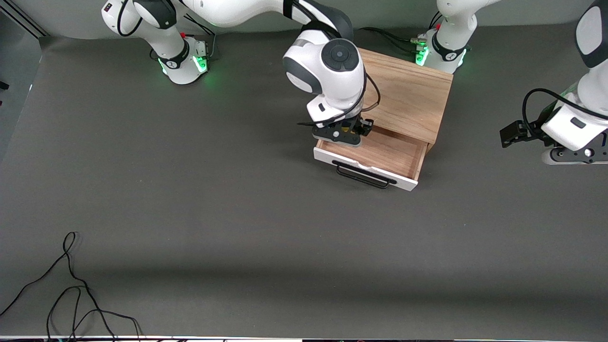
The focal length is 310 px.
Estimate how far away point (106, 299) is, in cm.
98.6
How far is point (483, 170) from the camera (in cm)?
108.5
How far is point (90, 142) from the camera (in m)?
1.19
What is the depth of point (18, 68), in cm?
233.4
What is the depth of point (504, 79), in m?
1.21
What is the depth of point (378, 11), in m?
1.26
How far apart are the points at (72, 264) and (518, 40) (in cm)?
187.8
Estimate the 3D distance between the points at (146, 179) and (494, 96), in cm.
134.3
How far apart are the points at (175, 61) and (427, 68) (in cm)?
96.8
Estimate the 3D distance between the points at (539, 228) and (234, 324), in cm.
101.8
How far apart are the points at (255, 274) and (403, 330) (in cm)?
48.0
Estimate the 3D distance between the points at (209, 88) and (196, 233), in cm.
58.9
